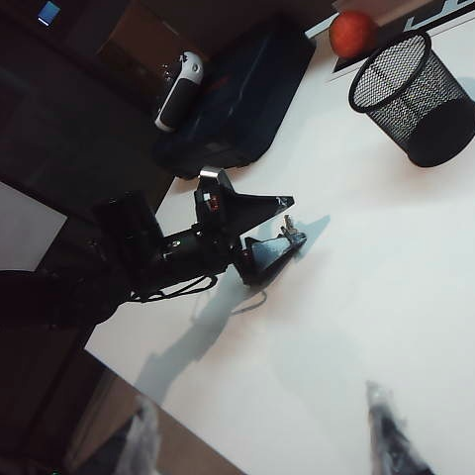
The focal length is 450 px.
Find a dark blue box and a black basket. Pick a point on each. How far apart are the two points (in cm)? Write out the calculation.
Dark blue box: pixel (235, 99), depth: about 73.9 cm
Black basket: pixel (415, 94), depth: about 39.7 cm
Gap across the image: about 23.4 cm
Depth gap = 73.9 - 39.7 = 34.2 cm
Straight-line distance = sqrt(gap across the image^2 + depth gap^2) = sqrt(23.4^2 + 34.2^2) = 41.4 cm
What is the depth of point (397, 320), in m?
0.39
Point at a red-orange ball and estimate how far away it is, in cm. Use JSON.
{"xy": [350, 33], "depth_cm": 67.4}
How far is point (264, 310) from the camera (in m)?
0.55
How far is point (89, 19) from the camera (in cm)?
293.6
